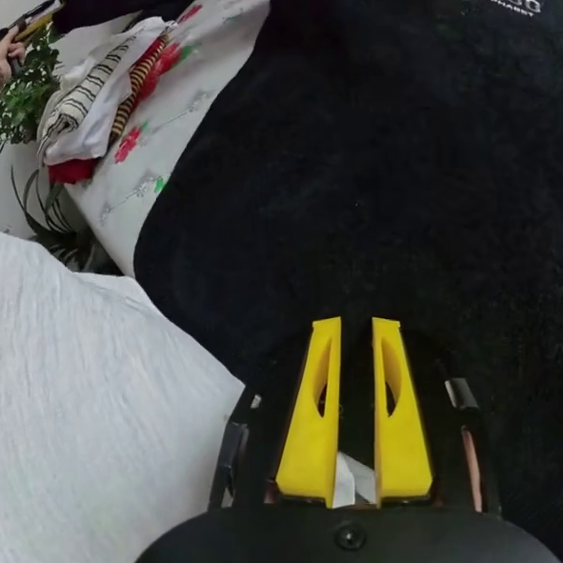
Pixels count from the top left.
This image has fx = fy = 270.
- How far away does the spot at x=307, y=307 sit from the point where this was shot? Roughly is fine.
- Roughly 21 centimetres
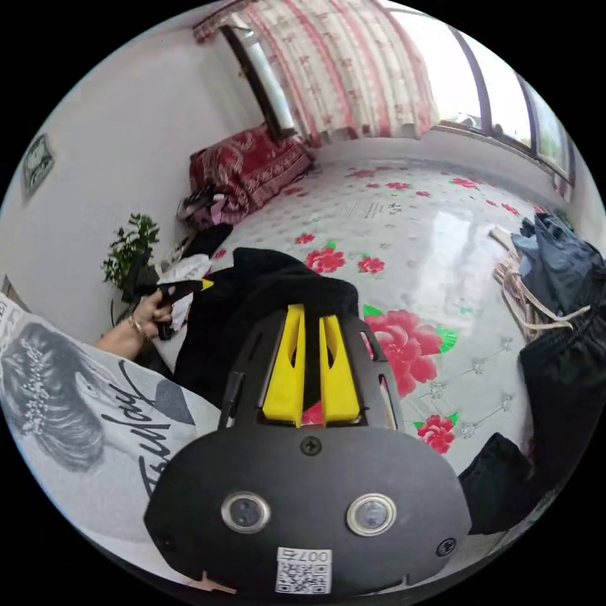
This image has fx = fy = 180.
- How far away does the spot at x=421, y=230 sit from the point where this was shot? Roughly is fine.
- Roughly 64 centimetres
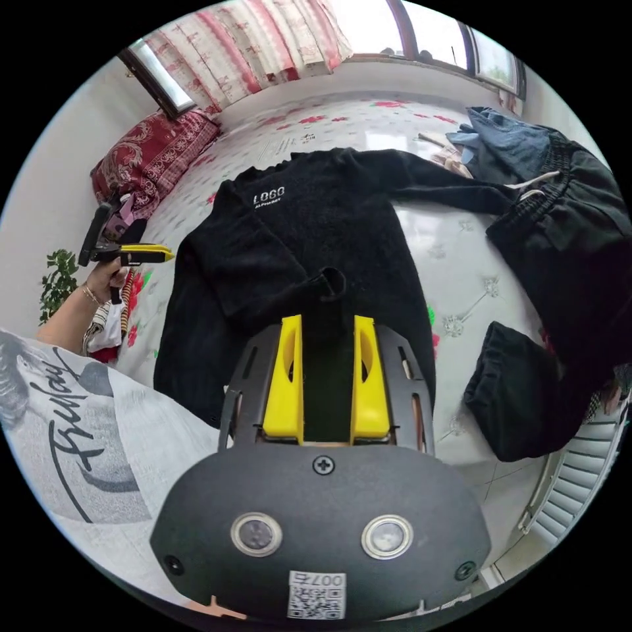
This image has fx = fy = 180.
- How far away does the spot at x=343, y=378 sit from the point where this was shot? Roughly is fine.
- Roughly 28 centimetres
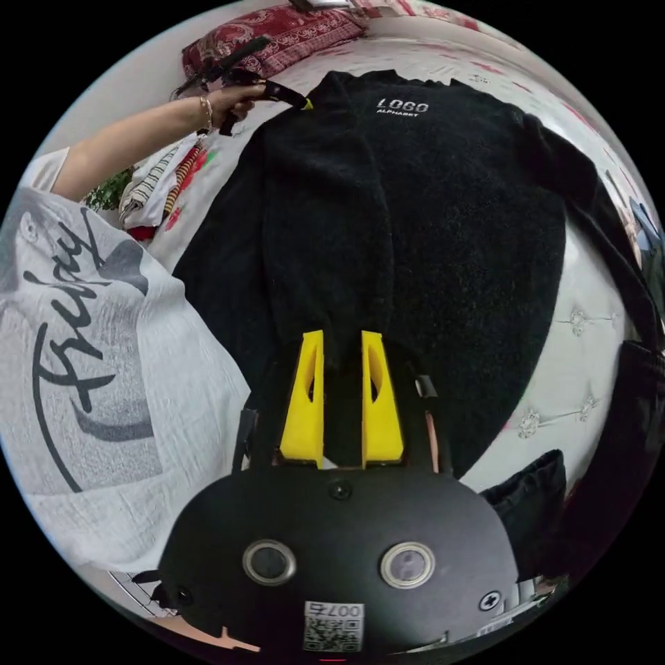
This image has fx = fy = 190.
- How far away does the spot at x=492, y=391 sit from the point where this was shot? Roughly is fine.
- Roughly 17 centimetres
